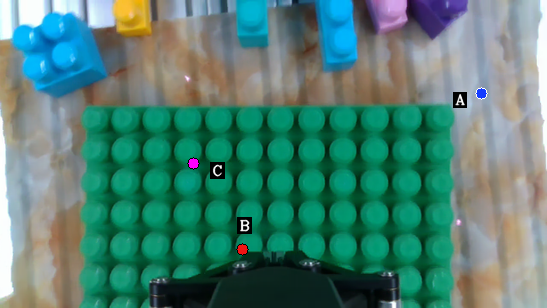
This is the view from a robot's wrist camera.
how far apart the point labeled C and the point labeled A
32.5 cm
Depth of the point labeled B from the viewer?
39.1 cm
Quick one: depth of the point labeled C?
39.8 cm
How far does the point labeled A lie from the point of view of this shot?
43.0 cm
